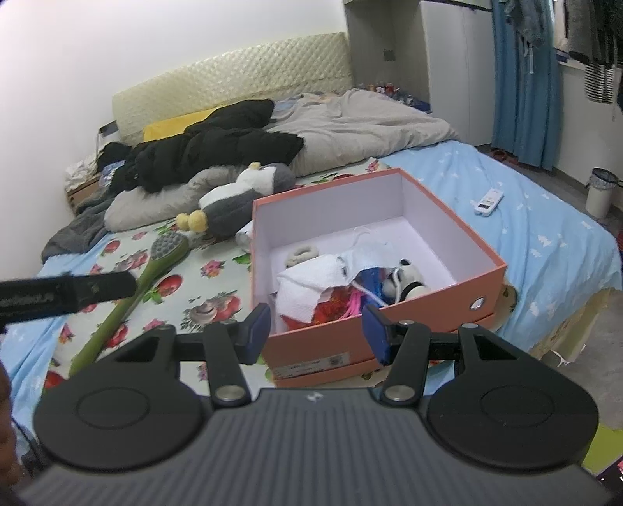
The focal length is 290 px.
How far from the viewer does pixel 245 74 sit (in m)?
1.791

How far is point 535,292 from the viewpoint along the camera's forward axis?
38.7cm

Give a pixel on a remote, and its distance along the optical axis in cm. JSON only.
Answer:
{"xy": [489, 201], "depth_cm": 60.8}

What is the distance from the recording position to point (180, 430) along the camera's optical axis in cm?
4.1

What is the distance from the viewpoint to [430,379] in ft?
1.026

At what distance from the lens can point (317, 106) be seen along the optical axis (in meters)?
1.261

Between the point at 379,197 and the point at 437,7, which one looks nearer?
the point at 379,197

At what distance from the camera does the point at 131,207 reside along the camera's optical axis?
0.852 m

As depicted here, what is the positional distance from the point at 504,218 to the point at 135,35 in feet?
8.152

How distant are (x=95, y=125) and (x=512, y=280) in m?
2.638

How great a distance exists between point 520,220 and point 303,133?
27.66 inches

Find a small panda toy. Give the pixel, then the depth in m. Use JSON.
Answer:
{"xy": [405, 282], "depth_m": 0.389}

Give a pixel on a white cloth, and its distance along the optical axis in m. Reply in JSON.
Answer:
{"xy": [308, 284], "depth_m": 0.419}

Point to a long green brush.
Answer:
[132, 300]

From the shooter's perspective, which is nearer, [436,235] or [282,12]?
[436,235]

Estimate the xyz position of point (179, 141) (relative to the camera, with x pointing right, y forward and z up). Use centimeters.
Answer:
(-48.5, 89.4, 34.6)

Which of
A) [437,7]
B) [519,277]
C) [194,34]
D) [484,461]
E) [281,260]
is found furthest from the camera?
[194,34]

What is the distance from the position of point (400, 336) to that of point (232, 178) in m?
0.827

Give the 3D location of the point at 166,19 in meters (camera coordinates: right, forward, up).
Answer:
(-1.120, 1.446, 1.635)

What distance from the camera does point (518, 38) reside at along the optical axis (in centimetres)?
137.8

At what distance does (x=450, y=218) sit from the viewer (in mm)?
415

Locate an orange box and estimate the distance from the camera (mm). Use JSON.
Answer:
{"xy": [444, 313], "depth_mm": 308}
